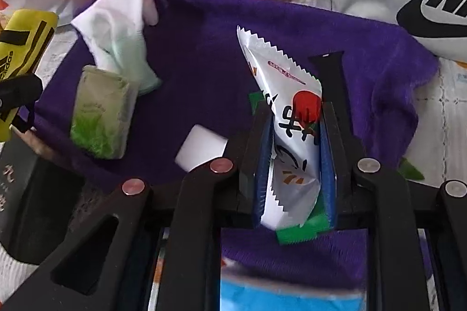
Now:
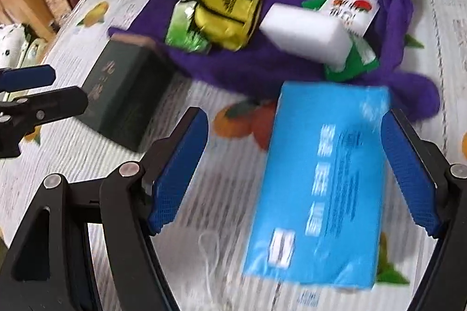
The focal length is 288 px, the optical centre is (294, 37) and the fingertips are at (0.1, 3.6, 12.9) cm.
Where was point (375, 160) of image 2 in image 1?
out of view
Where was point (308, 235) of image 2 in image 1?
out of view
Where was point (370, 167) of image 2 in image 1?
out of view
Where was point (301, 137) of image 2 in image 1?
out of view
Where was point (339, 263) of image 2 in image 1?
out of view
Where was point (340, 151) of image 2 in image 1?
out of view
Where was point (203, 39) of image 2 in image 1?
[113, 139]
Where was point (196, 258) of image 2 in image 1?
out of view
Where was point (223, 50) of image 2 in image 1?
[140, 155]
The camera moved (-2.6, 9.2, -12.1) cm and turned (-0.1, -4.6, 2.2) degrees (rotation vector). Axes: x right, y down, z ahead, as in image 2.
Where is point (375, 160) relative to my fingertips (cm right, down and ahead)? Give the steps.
Match in image 1: out of view, so can't triangulate
Estimated depth ≈ 18.0 cm
Right of the camera ≈ 5.5 cm
Down from the camera ≈ 8.5 cm
Offset = (right, down, depth) - fingertips = (5.5, 8.5, 18.0) - (0.1, 3.6, 12.9) = (5.4, 4.9, 5.1) cm
Between the fingers? no
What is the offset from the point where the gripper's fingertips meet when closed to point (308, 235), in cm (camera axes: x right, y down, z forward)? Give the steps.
Match in image 1: out of view, so can't triangulate
Estimated depth ≈ 15.4 cm
Right of the camera ≈ 0.9 cm
Down from the camera ≈ 12.8 cm
Offset = (right, down, depth) - fingertips = (0.9, 12.8, 15.4) - (0.1, 3.6, 12.9) = (0.8, 9.2, 2.5) cm
Between the fingers? no
